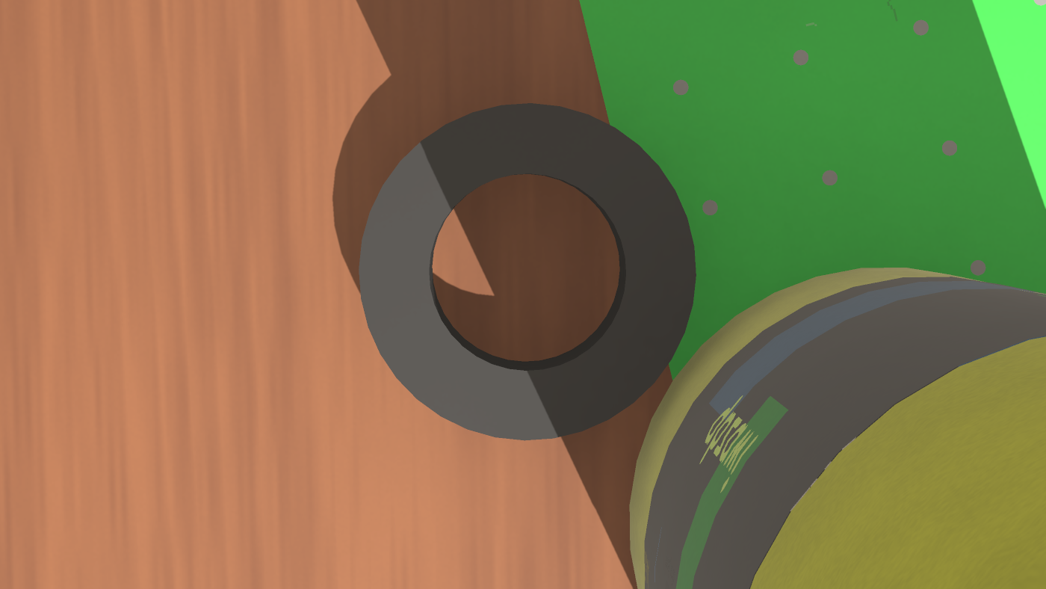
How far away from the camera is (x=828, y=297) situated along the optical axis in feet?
1.143

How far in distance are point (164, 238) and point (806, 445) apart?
0.548ft

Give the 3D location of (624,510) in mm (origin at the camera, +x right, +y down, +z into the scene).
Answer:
(18, 37, 391)

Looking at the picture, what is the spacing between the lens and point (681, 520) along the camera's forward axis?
306mm

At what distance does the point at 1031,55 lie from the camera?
38.8cm

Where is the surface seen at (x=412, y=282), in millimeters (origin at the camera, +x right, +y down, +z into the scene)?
(-18, -2, 370)

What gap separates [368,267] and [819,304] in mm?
75

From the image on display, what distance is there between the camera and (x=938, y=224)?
389mm

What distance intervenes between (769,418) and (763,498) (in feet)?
0.105

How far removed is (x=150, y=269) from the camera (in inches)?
15.29

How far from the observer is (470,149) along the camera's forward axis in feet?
1.209

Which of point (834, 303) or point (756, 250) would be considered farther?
point (756, 250)

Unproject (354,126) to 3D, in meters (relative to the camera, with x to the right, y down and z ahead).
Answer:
(-0.029, -0.029, 0.388)

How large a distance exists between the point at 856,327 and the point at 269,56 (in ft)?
0.431

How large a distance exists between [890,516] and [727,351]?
0.161m

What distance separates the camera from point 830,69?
1.272 ft

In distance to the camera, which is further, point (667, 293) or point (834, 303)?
point (667, 293)

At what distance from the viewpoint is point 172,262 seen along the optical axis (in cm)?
38.8

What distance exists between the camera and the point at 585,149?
0.369m

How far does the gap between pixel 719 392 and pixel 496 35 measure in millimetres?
86

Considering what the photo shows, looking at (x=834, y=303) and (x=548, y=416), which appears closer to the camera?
(x=834, y=303)
